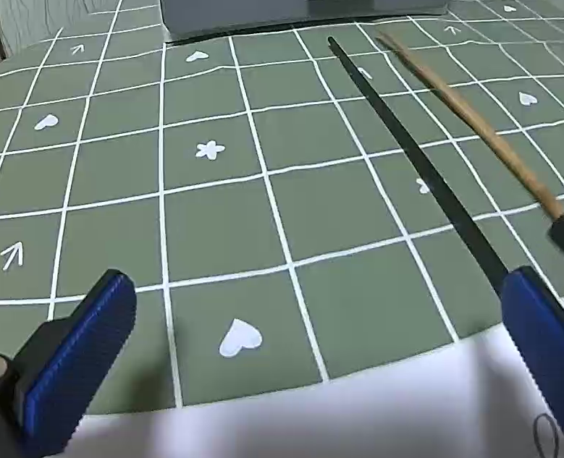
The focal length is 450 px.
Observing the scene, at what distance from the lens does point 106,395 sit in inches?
5.38

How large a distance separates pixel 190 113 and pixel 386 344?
0.161 meters

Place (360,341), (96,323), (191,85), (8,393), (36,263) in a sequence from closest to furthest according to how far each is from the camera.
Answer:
(8,393) < (96,323) < (360,341) < (36,263) < (191,85)

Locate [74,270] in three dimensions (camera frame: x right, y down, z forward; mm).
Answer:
(-86, 20, 170)

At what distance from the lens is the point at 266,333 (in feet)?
0.504

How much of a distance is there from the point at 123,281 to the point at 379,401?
87 mm

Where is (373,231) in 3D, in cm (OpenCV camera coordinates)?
(3.8, 0.1, 18.1)

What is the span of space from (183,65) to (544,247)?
237 millimetres

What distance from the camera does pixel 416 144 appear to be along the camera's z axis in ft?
0.697

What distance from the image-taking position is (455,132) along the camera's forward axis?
0.718 feet

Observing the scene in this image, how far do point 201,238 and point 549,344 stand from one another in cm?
13.6

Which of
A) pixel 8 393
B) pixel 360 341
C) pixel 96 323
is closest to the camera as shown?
pixel 8 393

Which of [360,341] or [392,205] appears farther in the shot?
[392,205]

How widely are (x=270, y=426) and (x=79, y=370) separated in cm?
6.7

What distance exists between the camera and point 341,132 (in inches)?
8.73

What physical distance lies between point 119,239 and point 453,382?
141mm

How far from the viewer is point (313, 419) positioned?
13.2 cm

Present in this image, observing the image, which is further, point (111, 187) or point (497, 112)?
point (497, 112)

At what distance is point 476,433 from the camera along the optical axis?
0.406ft

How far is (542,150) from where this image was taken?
8.19 inches

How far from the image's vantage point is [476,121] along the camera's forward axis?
0.220 m

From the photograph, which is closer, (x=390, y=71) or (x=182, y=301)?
(x=182, y=301)

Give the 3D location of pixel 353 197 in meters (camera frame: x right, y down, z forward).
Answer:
(0.031, -0.014, 0.193)
